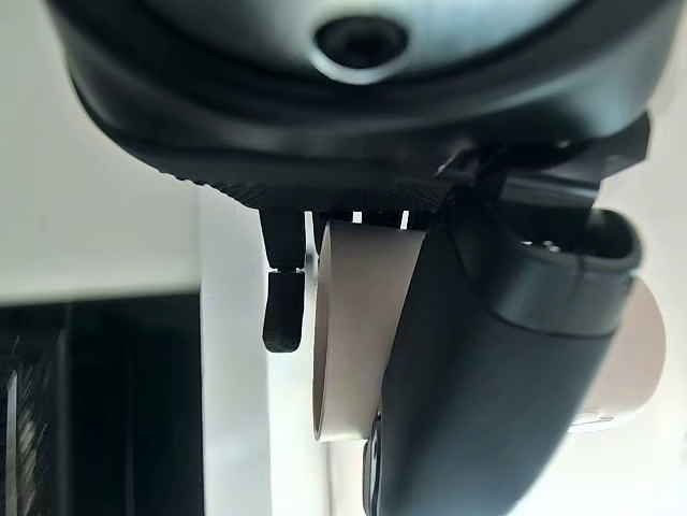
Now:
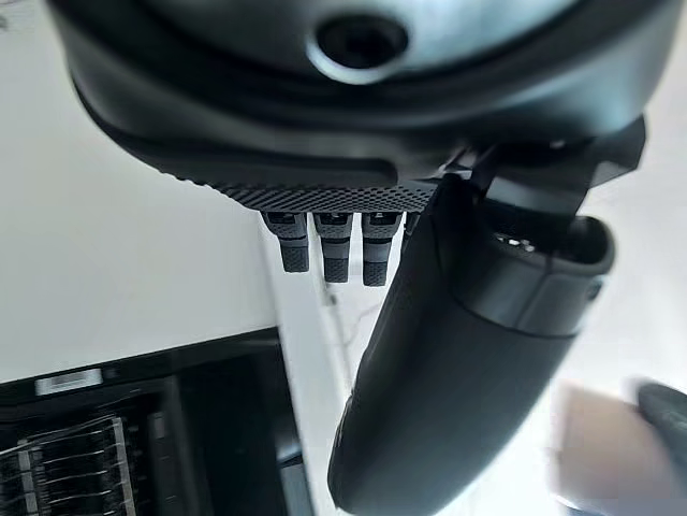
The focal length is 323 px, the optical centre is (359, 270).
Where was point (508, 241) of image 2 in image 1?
on the gripper
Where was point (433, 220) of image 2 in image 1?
on the gripper
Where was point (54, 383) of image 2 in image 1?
out of view
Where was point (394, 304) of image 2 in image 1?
on the gripper
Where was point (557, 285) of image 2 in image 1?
on the gripper
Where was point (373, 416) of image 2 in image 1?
on the gripper
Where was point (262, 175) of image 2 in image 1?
on the gripper
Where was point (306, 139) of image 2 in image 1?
on the gripper
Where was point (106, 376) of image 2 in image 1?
out of view
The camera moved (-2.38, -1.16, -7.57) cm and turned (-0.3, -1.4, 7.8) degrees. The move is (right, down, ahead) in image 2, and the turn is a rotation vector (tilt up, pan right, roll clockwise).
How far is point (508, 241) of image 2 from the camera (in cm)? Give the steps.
Same point in image 1: it moves with the camera, so can't triangulate
Depth ≈ 5.5 cm
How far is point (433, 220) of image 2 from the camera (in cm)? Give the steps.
Same point in image 1: it moves with the camera, so can't triangulate
Depth ≈ 6.3 cm
